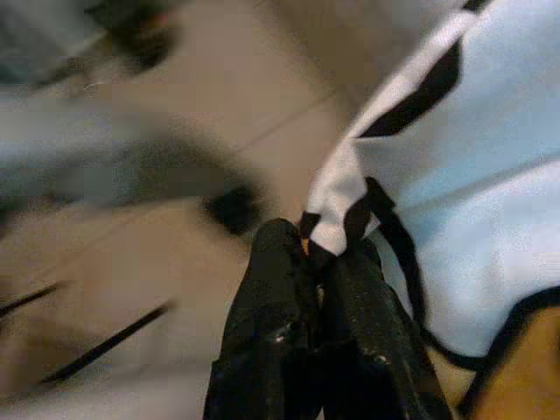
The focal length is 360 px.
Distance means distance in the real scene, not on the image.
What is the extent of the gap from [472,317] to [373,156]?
5.5cm

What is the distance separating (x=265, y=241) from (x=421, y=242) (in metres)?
0.041

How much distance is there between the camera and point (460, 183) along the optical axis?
8.4cm

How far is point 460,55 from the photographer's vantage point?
2.55 inches

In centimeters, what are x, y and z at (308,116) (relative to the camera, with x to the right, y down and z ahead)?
(7.3, -21.9, 84.7)

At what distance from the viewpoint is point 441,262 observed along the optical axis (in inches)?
3.68

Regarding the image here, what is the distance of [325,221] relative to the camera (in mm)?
74

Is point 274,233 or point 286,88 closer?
point 274,233

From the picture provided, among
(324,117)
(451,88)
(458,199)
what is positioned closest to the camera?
(451,88)

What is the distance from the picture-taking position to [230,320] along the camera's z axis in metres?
0.067

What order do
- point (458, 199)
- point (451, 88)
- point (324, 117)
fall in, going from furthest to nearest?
point (324, 117) > point (458, 199) > point (451, 88)

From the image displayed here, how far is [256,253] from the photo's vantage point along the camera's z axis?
0.271 feet

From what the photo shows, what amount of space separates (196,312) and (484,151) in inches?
30.92

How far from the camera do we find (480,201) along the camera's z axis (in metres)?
0.088

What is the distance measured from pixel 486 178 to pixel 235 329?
0.067 meters

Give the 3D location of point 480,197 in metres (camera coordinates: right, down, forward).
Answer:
(0.050, -0.003, 0.088)

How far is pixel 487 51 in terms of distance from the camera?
66 mm

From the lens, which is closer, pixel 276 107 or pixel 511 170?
pixel 511 170

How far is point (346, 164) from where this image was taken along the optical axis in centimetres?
6.7

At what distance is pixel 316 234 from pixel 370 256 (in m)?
0.012

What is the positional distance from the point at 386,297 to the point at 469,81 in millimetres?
44

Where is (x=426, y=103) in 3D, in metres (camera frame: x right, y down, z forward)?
(0.028, -0.020, 0.067)

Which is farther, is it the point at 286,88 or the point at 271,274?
the point at 286,88
